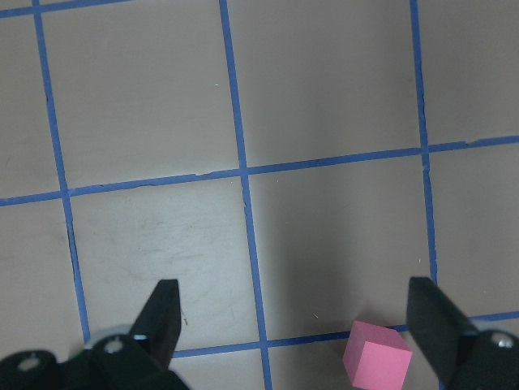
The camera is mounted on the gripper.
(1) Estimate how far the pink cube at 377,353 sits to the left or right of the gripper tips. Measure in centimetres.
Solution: right: 11.6
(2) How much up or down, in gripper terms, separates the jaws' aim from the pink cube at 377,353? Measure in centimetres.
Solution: down: 20.9
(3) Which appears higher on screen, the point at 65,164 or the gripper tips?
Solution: the point at 65,164
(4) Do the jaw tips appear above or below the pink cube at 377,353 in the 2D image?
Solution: above
